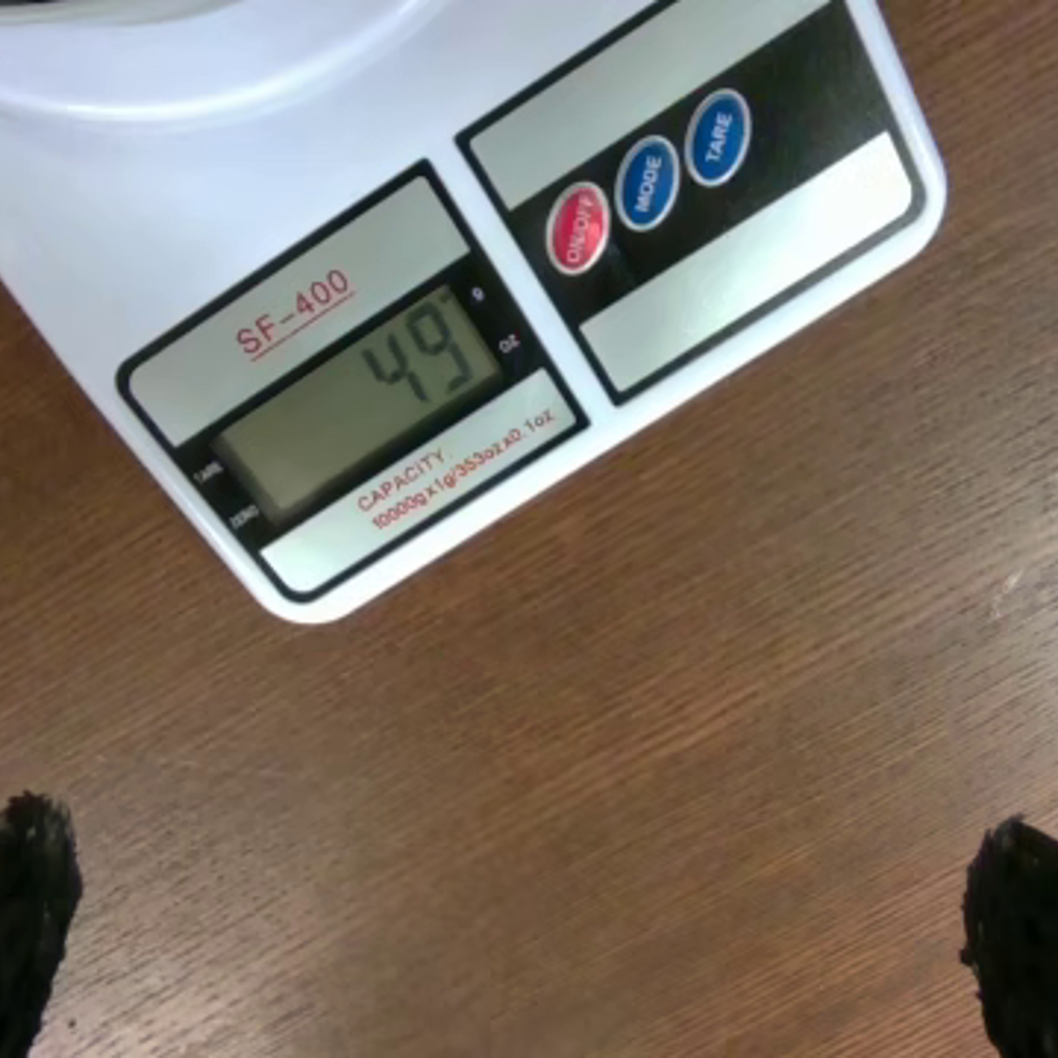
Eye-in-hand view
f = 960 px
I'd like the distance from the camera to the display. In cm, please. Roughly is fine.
17 cm
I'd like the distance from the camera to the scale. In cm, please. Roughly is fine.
17 cm
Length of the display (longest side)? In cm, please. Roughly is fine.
5 cm
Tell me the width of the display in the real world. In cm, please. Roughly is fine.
2 cm
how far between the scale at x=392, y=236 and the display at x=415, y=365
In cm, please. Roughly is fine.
2 cm
